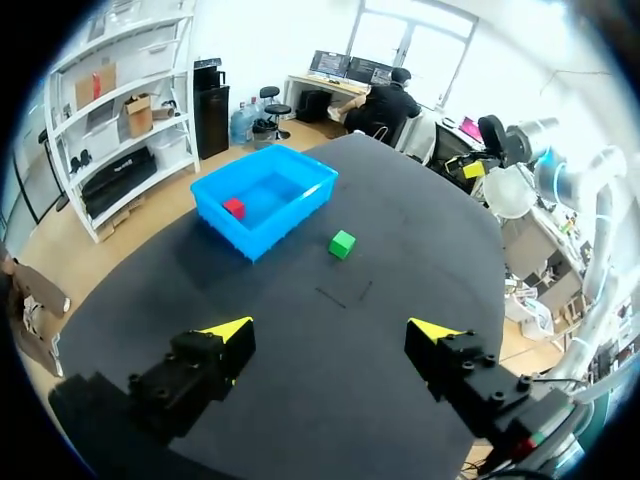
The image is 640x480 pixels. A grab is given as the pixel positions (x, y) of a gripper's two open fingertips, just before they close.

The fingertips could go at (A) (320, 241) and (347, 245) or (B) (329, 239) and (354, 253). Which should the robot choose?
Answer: B

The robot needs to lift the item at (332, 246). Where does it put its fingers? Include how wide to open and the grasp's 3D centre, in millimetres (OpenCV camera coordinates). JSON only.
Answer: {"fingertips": [[328, 240], [354, 255]], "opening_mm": 52, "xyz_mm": [19, 6, 357]}

